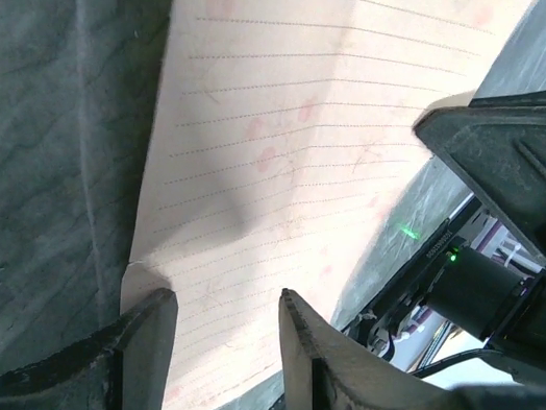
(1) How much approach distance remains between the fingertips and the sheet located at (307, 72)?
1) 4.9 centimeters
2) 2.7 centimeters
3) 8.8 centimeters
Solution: 1
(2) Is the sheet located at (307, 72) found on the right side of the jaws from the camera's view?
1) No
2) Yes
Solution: 2
